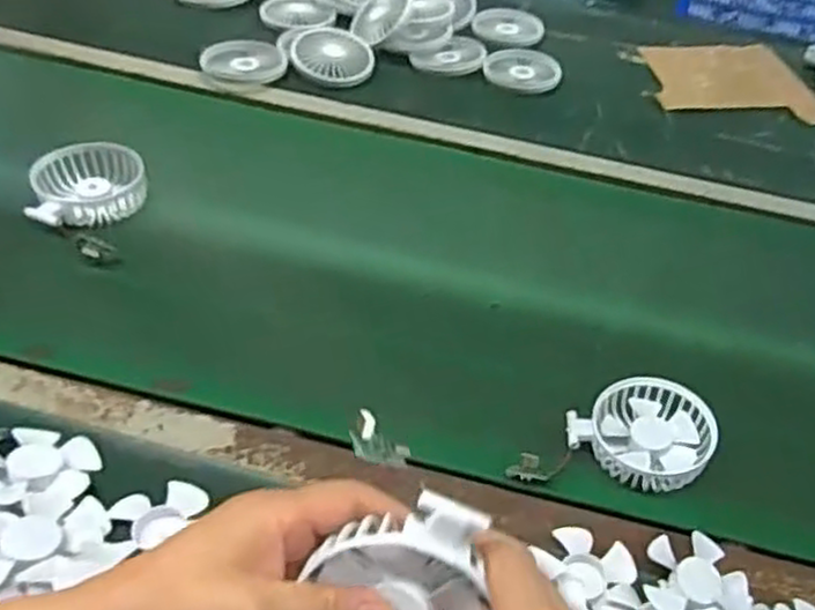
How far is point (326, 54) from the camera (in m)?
0.91
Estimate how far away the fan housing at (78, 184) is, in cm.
72.8
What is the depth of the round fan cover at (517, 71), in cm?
97.5
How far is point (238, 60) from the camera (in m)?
0.90
